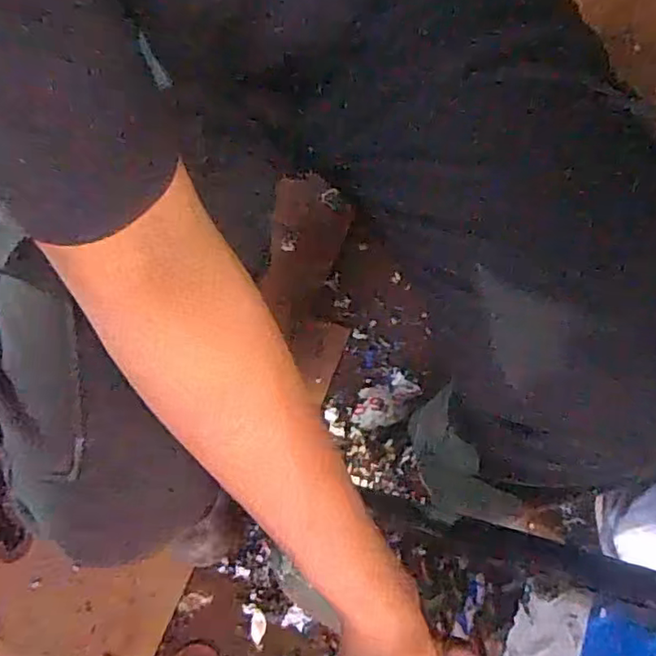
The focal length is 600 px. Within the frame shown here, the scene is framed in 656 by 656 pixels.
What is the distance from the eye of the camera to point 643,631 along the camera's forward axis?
37.5cm

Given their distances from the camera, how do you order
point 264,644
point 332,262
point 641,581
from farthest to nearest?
point 332,262 > point 264,644 > point 641,581

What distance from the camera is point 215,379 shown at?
313mm

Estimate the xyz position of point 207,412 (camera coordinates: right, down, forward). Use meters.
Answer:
(-0.063, 0.044, 0.313)

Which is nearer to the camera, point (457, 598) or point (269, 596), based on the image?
point (457, 598)

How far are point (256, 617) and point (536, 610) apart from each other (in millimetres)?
461

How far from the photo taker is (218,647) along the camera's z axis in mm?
776

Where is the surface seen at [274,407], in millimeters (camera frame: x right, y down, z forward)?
(-30, 45, 337)

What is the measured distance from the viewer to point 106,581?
80.6cm

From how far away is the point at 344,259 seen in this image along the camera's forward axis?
3.205 feet

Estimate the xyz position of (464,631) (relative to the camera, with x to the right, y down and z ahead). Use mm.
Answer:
(110, 244, 478)

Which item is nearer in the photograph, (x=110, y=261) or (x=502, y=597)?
(x=110, y=261)

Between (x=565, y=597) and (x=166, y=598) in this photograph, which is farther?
(x=166, y=598)

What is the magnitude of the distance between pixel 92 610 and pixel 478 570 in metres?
0.565

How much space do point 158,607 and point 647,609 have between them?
0.624 m

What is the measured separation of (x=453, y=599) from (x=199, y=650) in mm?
435

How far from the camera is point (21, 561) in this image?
80.9 cm

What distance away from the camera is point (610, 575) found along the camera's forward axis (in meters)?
0.407

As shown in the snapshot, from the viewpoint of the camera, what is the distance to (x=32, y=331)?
1.186 ft

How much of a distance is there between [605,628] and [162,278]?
0.359 m

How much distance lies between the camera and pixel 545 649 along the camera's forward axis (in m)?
0.418

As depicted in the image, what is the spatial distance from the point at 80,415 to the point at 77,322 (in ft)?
0.179

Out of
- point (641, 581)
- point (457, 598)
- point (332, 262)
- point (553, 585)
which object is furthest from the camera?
point (332, 262)
